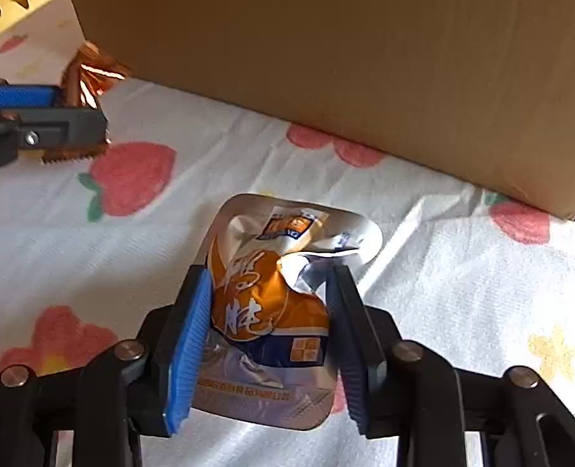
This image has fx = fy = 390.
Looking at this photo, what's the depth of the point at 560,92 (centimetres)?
Approximately 8.9 centimetres.
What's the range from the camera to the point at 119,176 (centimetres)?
Approximately 13.8 centimetres.
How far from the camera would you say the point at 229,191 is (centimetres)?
Approximately 13.2 centimetres.
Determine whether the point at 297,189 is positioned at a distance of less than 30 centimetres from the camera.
Yep.
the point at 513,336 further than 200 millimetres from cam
Nope.
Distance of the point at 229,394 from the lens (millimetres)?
Approximately 86 millimetres.
